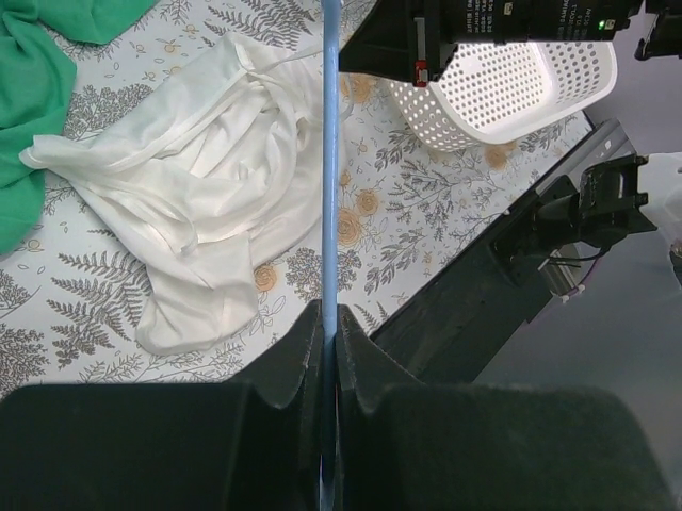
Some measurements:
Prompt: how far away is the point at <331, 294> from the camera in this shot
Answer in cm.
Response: approx. 12.0 cm

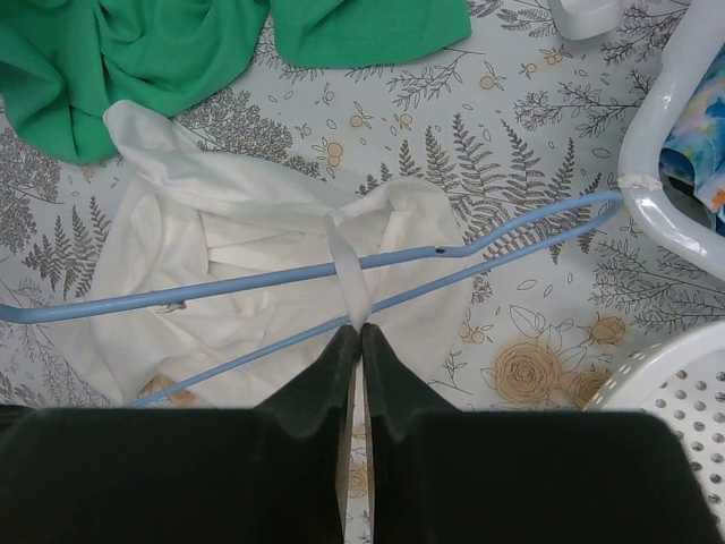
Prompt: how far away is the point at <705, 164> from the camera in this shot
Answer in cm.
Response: approx. 19.6 cm

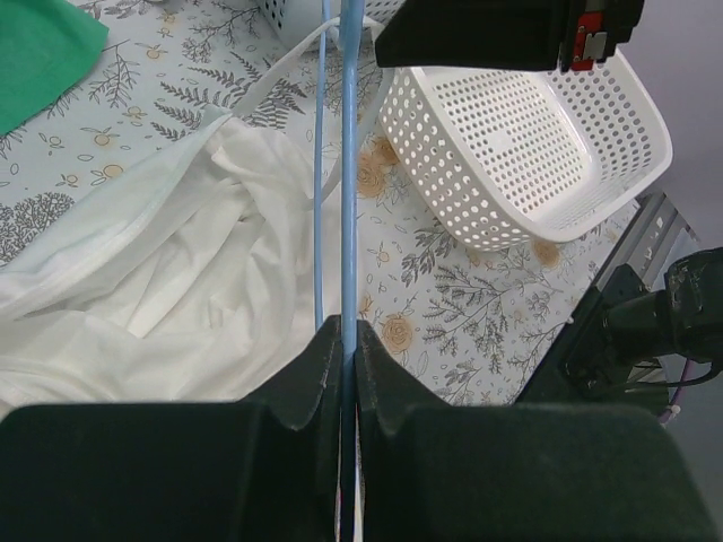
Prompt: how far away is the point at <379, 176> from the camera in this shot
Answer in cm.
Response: approx. 39.5 cm

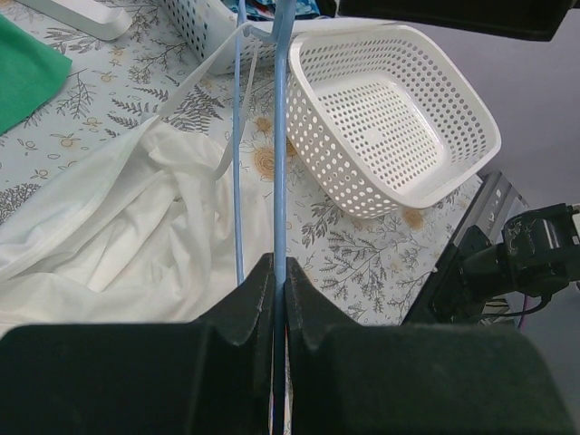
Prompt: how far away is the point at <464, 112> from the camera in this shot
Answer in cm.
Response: approx. 57.2 cm

